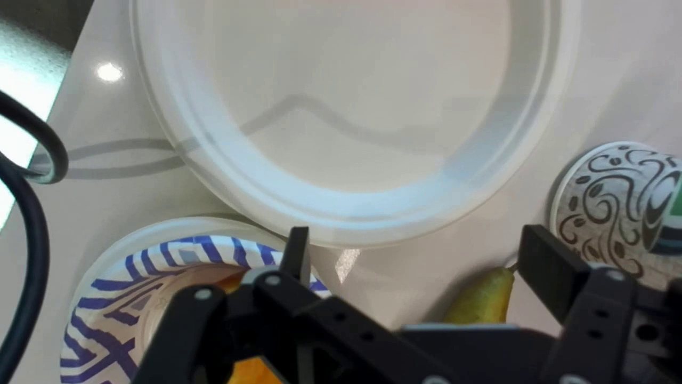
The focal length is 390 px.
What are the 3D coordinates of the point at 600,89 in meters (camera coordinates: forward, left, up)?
(0.231, -0.151, 0.062)

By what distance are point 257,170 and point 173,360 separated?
0.139 m

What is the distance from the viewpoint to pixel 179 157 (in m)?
0.215

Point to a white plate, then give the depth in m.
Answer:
(368,218), 0.222 m

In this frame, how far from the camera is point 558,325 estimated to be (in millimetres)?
272

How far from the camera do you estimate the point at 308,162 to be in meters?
0.222

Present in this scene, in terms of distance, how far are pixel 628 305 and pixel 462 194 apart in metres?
0.134

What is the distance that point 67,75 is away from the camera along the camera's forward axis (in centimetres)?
20.0

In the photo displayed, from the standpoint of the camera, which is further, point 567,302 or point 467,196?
point 467,196

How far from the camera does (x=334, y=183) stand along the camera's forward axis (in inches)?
8.89

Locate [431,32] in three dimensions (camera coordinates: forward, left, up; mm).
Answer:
(212, -48, 88)

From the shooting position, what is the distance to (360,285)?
0.804 feet

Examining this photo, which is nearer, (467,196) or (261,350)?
(261,350)

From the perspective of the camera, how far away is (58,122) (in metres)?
0.205

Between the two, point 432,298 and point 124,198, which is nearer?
point 124,198

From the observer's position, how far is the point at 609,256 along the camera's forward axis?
21.9 cm

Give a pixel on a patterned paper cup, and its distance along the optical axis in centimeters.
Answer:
[597, 207], 22.1 centimeters

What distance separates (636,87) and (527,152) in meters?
0.080

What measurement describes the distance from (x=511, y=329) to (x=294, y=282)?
59mm
